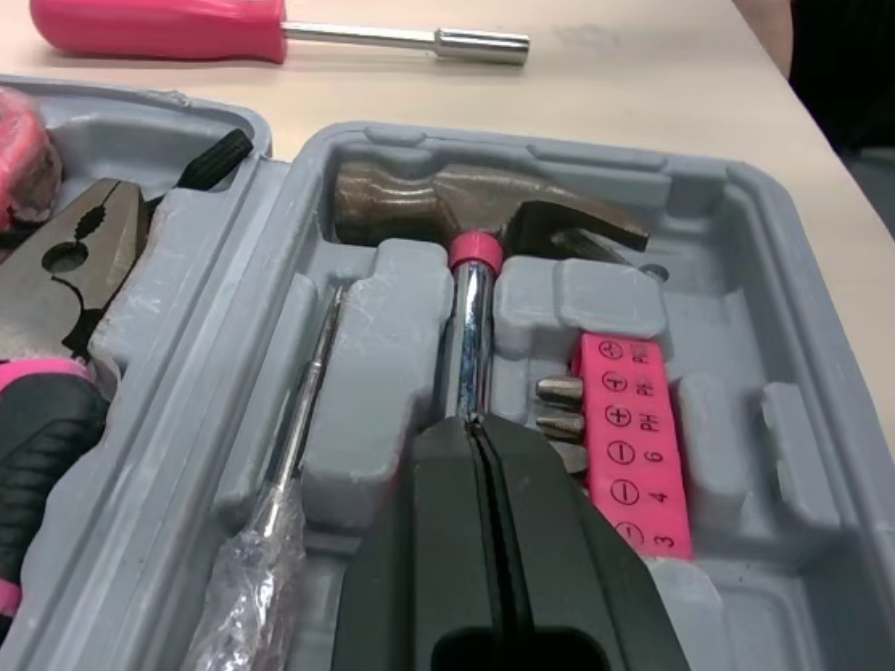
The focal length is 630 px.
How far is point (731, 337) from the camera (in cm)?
13.3
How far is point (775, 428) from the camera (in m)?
0.11
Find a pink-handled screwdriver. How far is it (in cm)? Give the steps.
Pixel: (152, 28)
Opposite edges: (35, 26), (499, 32)
Size in the image = √((499 − 35)² + (32 − 26)²) = 464 px
True size ≈ 16.5 cm
Depth = focal length × true size ÷ size in the image = 630 × 16.5 ÷ 464 = 22.4 cm
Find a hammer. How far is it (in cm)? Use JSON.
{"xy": [486, 214], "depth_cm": 14.1}
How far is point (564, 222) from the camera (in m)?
0.15
